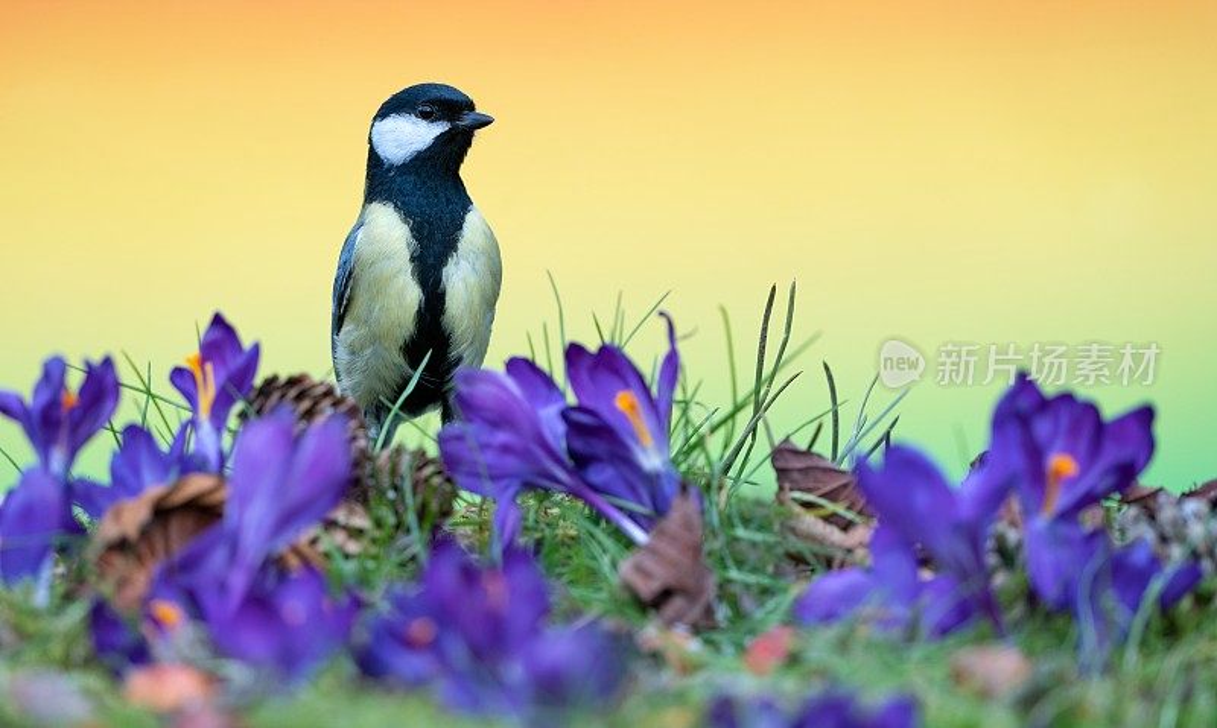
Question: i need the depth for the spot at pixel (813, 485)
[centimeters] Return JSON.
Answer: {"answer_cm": 45.1}

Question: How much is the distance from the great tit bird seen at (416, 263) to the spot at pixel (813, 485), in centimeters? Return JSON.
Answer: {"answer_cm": 24.7}

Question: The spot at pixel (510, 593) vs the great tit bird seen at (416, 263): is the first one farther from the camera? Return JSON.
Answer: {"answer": false}

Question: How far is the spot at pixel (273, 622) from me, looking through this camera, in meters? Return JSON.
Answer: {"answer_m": 0.352}

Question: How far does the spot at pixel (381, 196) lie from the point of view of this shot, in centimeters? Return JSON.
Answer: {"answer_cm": 69.3}

